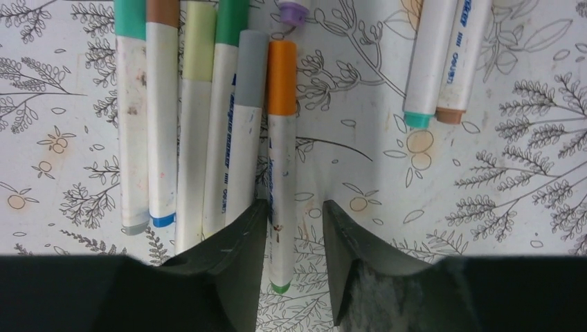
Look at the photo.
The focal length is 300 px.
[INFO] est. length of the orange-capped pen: 12.2 cm
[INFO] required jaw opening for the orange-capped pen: 1.2 cm
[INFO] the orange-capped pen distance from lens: 13.3 cm
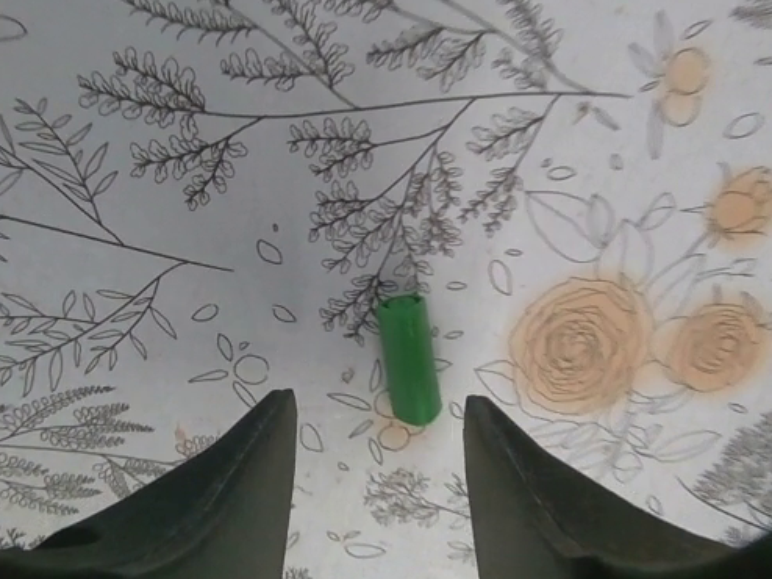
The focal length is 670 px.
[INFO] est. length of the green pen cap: 3.3 cm
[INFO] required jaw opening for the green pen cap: 1.2 cm
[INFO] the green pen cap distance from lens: 16.1 cm
